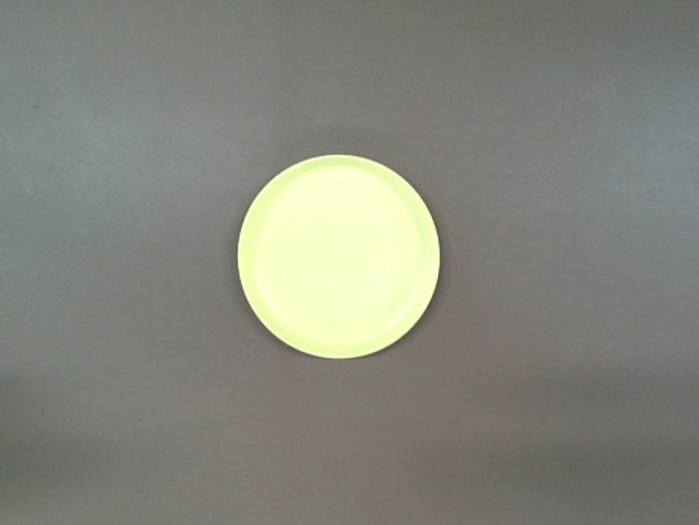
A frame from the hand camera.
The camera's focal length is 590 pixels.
Input: Can you estimate how wide the yellow plate seen at (338, 238) actually is (millimetres)? Format: JSON
Output: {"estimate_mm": 183}
Input: The yellow plate seen at (338, 238) — depth (millimetres)? Format: JSON
Output: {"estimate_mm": 544}
